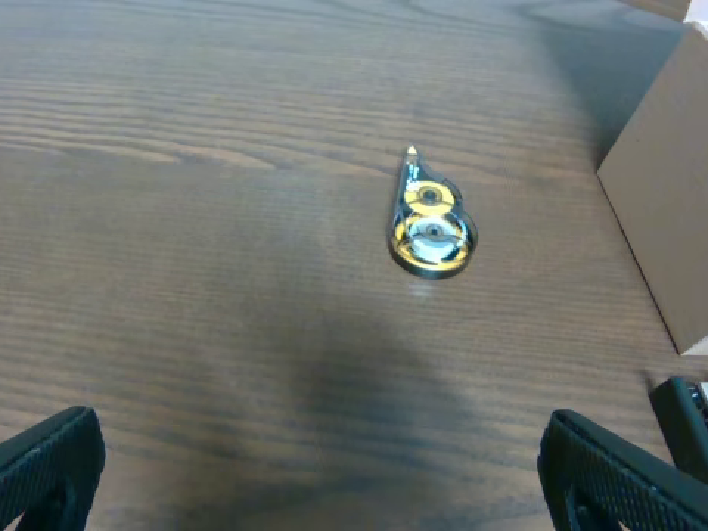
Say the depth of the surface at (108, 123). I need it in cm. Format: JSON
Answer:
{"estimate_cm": 31.4}
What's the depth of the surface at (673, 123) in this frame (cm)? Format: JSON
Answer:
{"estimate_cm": 25.3}
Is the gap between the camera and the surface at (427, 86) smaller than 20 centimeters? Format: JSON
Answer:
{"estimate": false}
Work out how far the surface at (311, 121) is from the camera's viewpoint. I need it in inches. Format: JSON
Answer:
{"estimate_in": 13.1}
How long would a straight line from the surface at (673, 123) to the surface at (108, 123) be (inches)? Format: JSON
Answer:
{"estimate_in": 13.2}
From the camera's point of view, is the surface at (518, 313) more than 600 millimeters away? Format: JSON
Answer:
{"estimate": false}
